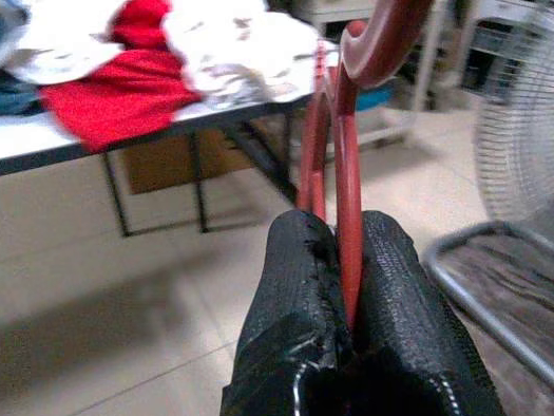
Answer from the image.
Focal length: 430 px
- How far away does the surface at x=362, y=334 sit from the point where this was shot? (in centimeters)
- 6.4 centimeters.
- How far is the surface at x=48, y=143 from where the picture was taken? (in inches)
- I'd estimate 15.1 inches.
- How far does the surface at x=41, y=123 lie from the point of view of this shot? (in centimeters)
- I'd estimate 41.1 centimeters.
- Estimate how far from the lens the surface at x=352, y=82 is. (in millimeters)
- Approximately 74 millimeters.
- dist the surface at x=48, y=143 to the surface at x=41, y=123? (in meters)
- Approximately 0.041 meters.
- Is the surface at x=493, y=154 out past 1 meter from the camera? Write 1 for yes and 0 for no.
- 0
